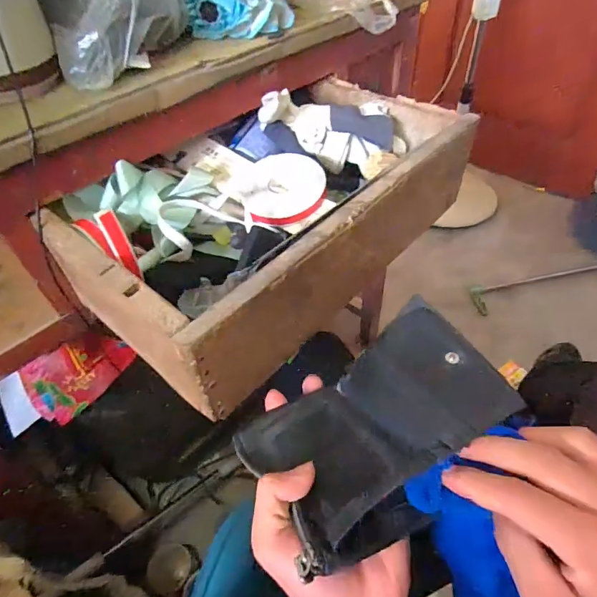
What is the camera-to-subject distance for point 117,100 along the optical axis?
14.80 inches

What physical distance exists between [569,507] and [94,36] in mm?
469

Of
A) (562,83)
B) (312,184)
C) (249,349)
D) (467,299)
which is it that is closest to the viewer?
(249,349)

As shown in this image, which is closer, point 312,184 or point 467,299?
point 312,184

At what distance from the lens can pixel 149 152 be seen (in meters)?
0.471

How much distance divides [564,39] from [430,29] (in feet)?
1.622

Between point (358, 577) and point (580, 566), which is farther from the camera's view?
point (358, 577)

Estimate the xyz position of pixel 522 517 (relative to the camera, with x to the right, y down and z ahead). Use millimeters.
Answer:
(114, 112, 216)

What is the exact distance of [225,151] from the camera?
0.497 metres

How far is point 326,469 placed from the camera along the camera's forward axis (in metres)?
0.269

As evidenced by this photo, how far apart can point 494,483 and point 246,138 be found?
442 mm

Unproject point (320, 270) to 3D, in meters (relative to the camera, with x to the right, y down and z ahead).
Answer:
(0.018, -0.024, 0.355)

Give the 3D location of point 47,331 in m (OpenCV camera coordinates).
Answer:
(-0.263, 0.034, 0.444)

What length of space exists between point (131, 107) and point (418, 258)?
3.322ft

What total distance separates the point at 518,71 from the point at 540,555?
1670mm

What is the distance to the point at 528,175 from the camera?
1.589 metres

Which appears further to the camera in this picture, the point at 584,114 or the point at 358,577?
the point at 584,114

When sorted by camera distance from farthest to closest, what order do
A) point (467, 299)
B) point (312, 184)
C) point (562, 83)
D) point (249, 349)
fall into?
point (562, 83)
point (467, 299)
point (312, 184)
point (249, 349)

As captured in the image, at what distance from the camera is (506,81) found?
59.45 inches

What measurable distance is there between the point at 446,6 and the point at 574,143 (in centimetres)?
66.5

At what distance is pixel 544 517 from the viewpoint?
0.209 m

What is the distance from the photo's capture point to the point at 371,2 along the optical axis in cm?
52.4

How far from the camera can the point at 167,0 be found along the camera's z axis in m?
0.391
